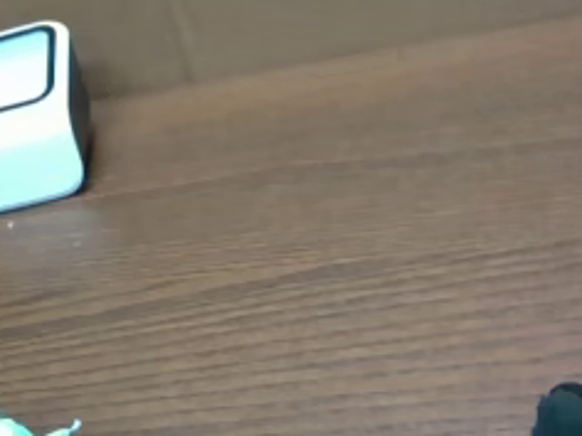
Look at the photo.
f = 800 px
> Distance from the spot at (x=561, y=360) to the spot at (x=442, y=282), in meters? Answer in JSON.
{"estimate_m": 0.066}
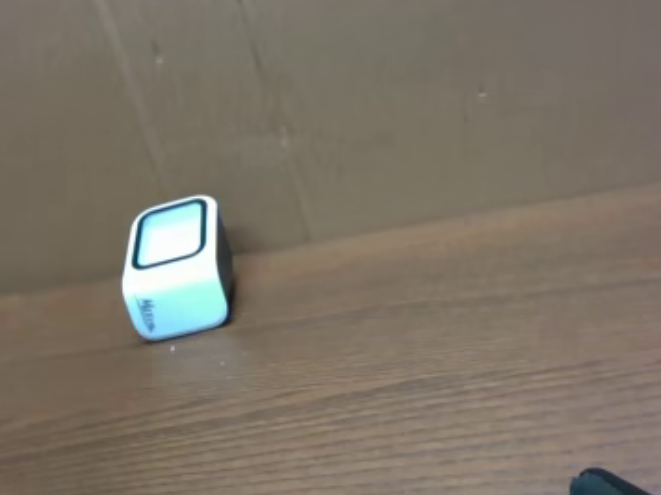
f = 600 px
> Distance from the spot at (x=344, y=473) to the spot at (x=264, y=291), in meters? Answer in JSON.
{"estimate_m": 0.260}
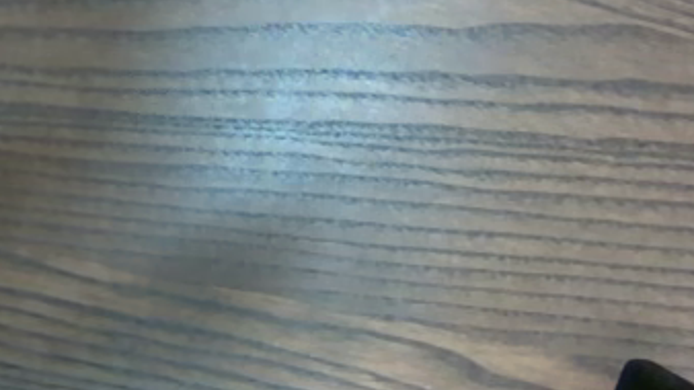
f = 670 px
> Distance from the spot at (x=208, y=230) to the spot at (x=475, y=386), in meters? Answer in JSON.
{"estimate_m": 0.109}
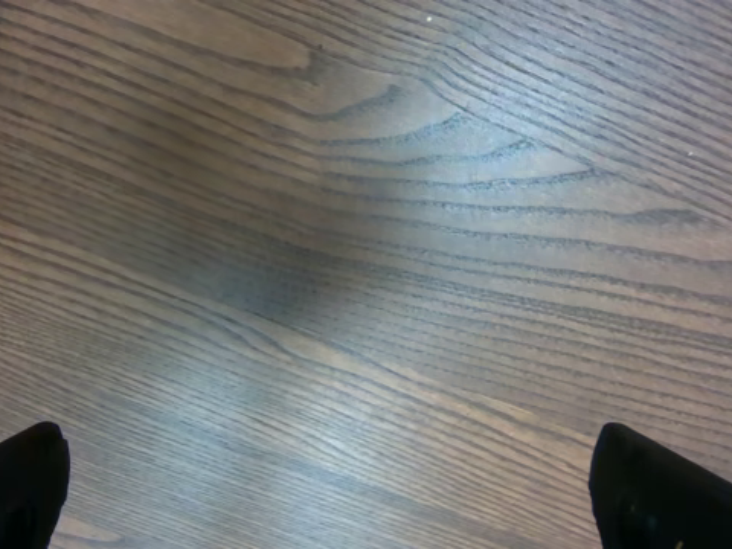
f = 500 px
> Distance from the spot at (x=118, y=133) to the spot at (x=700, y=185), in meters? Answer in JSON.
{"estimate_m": 0.259}
